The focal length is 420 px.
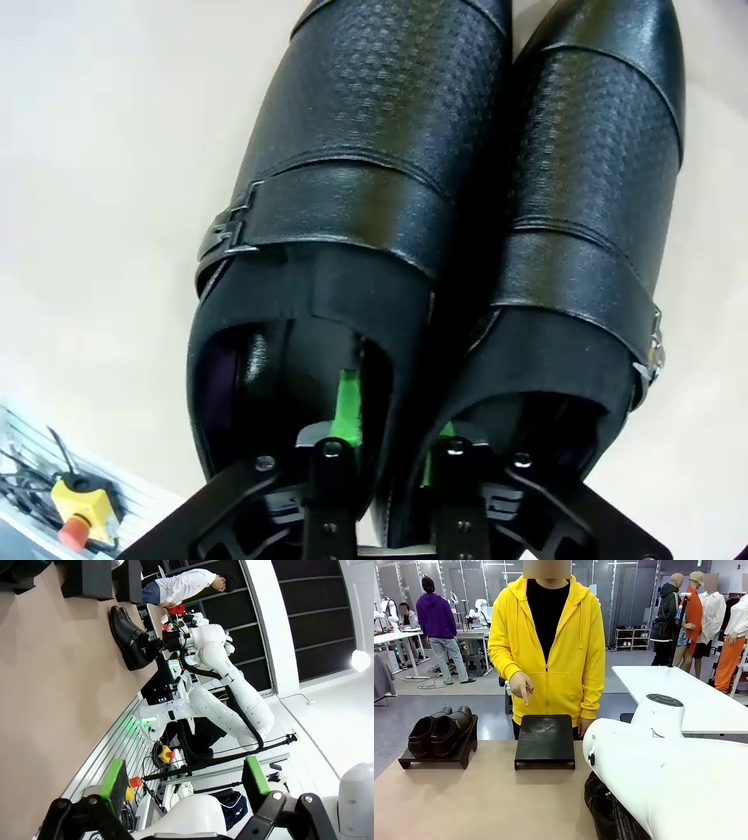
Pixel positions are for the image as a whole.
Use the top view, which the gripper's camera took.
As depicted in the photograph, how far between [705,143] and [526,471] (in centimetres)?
18.4

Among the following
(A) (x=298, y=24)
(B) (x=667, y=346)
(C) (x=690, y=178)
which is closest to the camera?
(A) (x=298, y=24)

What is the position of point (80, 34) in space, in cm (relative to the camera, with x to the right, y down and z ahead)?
(-16.9, -14.6, 16.8)

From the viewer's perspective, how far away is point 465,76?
11.5 cm

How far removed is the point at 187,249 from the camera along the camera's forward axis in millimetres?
195

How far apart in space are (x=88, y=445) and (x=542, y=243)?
31.6 centimetres

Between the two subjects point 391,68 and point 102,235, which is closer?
point 391,68

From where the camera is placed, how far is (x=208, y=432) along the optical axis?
0.121 metres

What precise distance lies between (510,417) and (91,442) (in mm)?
282

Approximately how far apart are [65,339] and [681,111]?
1.135 feet

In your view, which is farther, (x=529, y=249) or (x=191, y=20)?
(x=191, y=20)

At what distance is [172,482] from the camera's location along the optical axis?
240 mm

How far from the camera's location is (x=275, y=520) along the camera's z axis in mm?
90

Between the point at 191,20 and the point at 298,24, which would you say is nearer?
the point at 298,24

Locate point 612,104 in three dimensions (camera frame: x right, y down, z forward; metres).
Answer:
(0.074, -0.058, 0.109)

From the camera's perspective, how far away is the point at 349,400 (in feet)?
0.370

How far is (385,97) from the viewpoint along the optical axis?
0.110m

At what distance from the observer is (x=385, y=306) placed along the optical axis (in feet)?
0.319

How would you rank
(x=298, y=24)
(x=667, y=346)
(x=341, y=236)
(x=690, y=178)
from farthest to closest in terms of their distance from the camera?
(x=667, y=346) > (x=690, y=178) > (x=298, y=24) > (x=341, y=236)

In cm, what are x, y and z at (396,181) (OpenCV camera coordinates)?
(0.6, -2.7, 10.4)

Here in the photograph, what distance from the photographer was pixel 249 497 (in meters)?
0.084

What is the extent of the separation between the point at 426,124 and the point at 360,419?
0.081 meters

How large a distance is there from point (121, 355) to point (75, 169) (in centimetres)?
11.2
